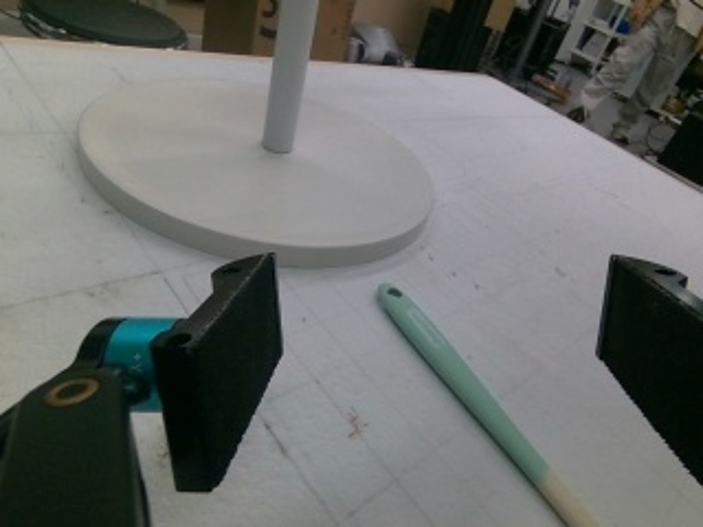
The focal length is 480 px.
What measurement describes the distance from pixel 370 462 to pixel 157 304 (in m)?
0.103

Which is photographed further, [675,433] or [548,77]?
[548,77]

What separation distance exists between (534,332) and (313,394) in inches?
4.96

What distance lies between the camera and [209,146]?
28.6 centimetres

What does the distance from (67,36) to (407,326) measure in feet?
3.598

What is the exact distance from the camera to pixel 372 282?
0.240 meters

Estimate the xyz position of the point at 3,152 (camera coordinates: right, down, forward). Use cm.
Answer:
(-16.9, -5.4, 24.9)

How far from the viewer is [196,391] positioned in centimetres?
6.9

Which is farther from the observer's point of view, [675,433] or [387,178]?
[387,178]

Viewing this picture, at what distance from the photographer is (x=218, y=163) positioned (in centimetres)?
27.2

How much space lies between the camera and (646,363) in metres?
0.086

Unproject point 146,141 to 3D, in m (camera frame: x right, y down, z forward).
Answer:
(-0.112, -0.067, 0.272)

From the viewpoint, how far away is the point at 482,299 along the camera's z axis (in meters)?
0.251

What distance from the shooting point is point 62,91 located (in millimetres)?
314

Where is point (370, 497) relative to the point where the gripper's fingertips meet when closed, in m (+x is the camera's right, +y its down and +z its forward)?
(-0.014, 0.068, 0.040)

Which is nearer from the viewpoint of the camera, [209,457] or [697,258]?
[209,457]

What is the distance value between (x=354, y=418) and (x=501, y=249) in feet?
0.563

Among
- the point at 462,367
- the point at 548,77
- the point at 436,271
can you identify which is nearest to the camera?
the point at 462,367

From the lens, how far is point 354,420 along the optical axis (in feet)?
0.569

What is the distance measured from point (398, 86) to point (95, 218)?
1.261 feet

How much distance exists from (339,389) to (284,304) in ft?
0.160

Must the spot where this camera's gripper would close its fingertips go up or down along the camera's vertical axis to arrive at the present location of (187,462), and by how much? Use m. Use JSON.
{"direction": "down", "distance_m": 0.022}

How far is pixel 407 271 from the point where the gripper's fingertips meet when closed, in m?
0.143

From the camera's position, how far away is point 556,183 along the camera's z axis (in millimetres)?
422

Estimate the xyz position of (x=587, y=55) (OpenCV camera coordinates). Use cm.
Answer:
(208.6, -183.6, 401.0)

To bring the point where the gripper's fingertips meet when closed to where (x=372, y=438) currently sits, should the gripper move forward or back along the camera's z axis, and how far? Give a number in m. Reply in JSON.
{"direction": "forward", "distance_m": 0.057}

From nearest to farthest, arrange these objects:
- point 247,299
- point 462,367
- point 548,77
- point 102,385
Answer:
point 102,385 → point 247,299 → point 462,367 → point 548,77
